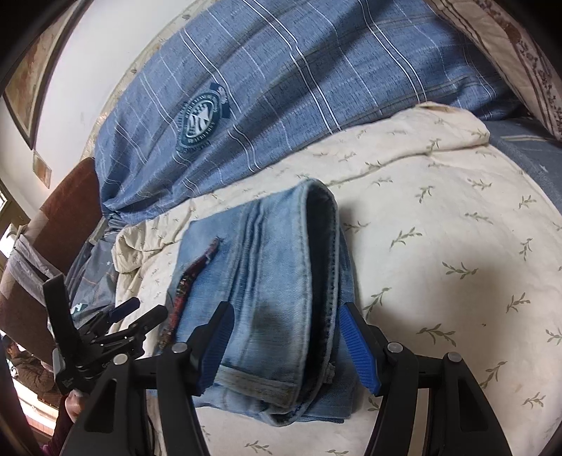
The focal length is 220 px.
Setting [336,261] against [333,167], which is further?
[333,167]

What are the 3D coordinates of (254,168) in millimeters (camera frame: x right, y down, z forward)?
(-56, -143, 372)

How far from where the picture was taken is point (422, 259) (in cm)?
13.2

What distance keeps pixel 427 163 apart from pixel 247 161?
0.990ft

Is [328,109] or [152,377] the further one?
[328,109]

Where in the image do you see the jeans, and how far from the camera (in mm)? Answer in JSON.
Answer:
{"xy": [267, 281], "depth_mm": 147}

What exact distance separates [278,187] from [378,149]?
15.0 cm

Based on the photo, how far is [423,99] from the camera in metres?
0.223

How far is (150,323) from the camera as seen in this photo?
0.191 m

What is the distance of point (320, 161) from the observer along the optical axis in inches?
11.16

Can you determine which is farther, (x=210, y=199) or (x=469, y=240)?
(x=210, y=199)

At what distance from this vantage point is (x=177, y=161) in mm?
397

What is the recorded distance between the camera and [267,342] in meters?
0.120

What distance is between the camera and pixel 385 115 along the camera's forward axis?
10.11 inches

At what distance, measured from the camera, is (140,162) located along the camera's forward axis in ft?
1.565

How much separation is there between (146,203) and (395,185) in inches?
23.48

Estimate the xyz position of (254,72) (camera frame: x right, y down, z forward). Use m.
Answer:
(-0.055, -0.317, 0.293)

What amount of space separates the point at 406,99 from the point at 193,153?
40.6 cm
